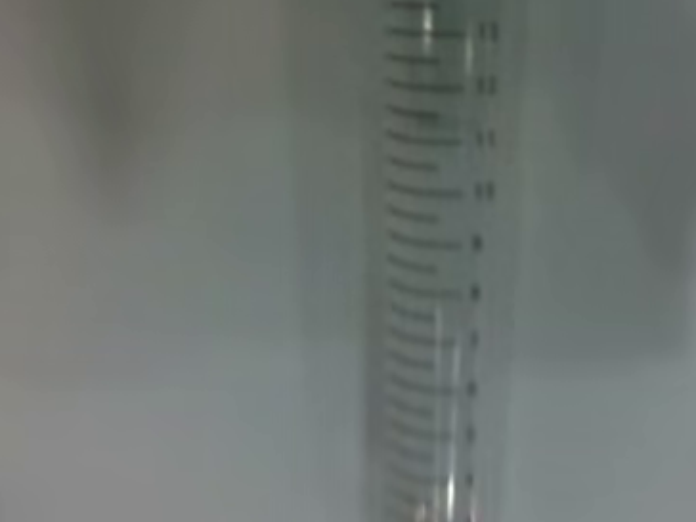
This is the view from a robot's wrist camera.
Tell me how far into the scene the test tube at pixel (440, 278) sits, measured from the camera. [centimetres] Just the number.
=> 15.8
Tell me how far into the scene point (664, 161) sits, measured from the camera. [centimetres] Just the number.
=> 15.4
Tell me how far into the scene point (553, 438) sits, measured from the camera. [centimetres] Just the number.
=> 16.4
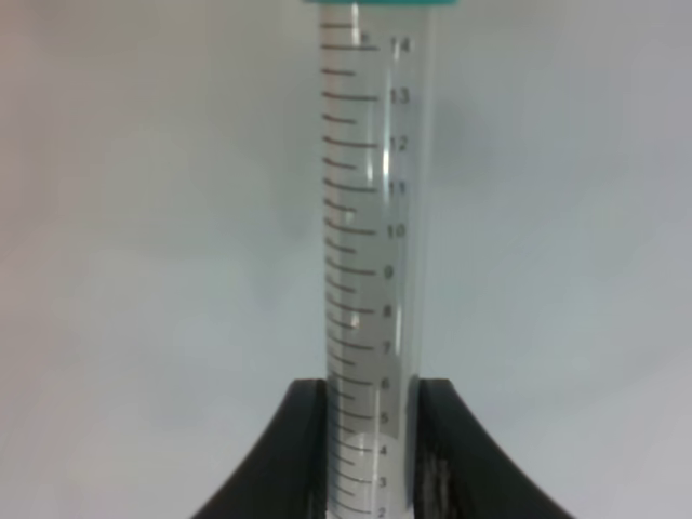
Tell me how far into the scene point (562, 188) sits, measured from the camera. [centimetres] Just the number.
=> 19.8
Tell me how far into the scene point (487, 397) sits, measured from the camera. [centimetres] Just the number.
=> 21.8
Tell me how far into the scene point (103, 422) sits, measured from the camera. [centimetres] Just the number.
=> 22.5
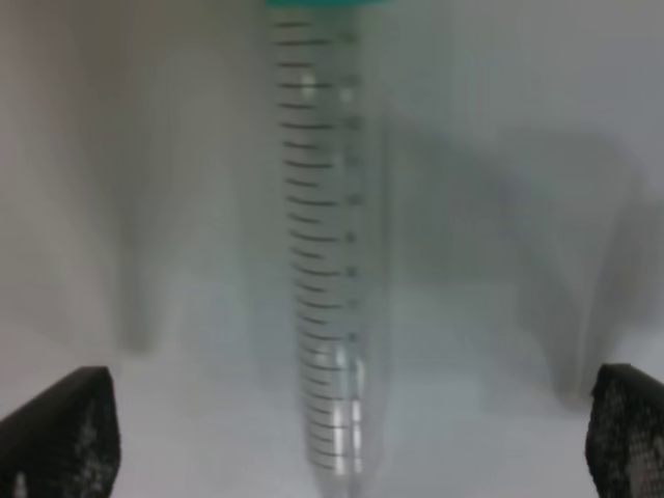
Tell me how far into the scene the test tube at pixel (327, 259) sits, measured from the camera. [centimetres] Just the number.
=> 12.3
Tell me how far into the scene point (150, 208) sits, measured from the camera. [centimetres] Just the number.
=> 12.3
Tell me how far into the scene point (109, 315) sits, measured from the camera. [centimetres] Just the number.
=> 13.1
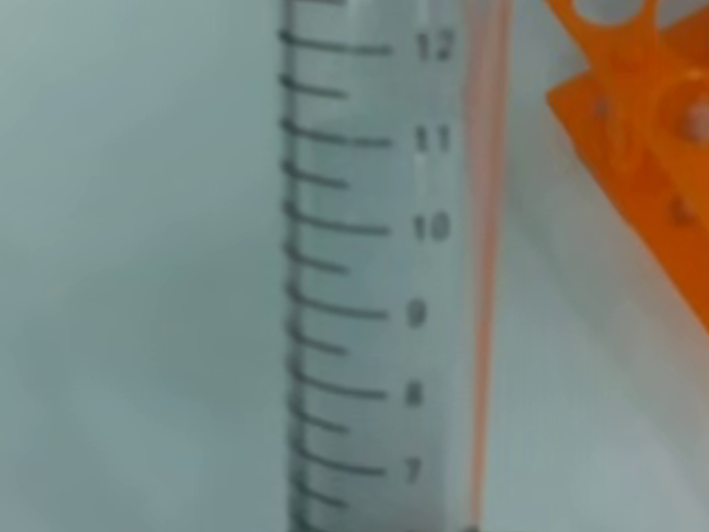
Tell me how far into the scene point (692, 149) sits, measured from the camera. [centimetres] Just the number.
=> 30.3
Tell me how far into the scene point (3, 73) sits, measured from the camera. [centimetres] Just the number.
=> 39.7
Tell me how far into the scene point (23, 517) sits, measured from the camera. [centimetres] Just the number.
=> 34.5
